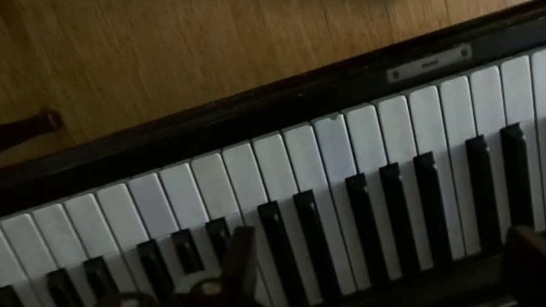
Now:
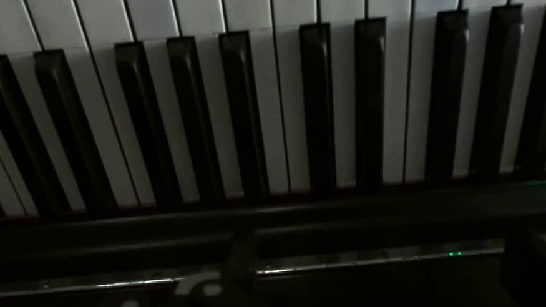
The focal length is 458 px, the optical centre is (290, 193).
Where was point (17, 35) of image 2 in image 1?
[71, 253]
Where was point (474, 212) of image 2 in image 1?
[412, 304]
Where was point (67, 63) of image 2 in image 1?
[105, 263]
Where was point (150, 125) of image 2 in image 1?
[168, 293]
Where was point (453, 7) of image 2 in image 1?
[354, 174]
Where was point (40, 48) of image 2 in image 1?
[87, 258]
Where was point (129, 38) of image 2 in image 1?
[146, 239]
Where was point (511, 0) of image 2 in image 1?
[389, 163]
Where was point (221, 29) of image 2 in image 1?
[206, 220]
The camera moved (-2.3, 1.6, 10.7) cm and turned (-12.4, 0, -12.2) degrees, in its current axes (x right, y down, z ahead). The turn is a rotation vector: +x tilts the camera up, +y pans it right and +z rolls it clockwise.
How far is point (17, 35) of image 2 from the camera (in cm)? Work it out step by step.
Same point in image 1: (71, 253)
Lens distortion: small
With the camera's turn undone = (71, 253) rotated by (12.4, 0, 12.2) degrees = (72, 106)
Shift in y = 106 − 35 = 71 px
Pixels from centre = 106 − 193 = -87 px
Depth = (focal length × move down − pixels from centre × move ahead) / shift = (458 × 1.6 − (-87) × 10.7) / 71 = (732.8 − (-930.9)) / 71 = 1663.7 / 71 = 23.4 cm
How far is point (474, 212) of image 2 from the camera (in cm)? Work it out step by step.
Same point in image 1: (412, 304)
Lens distortion: small
With the camera's turn undone = (412, 304) rotated by (12.4, 0, 12.2) degrees = (393, 226)
Shift in x = 393 − 474 = -81 px
Pixels from centre = 393 − 290 = 103 px
Depth = (focal length × move right − pixels from centre × move ahead) / shift = (458 × (-2.3) − 103 × 10.7) / (-81) = (-1053.4 − 1102.1) / (-81) = -2155.5 / (-81) = 26.6 cm
